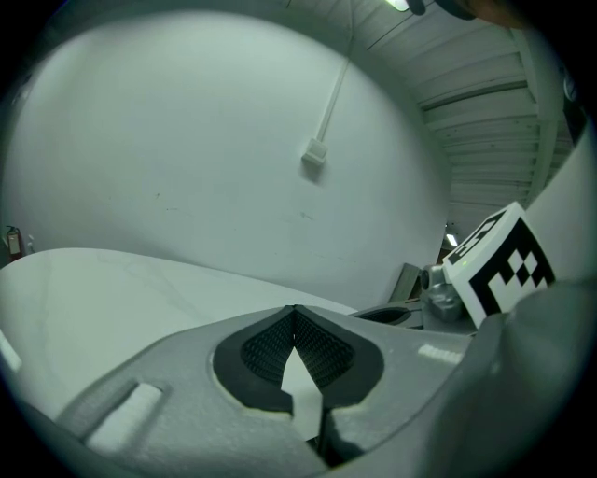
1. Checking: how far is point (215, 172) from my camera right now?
Around 448 mm
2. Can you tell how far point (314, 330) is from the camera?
Around 77 mm
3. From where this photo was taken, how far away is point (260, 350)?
Around 64 mm
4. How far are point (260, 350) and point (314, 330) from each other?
Around 34 mm
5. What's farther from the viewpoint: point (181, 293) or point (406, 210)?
Point (406, 210)
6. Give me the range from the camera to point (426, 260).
Around 1187 mm
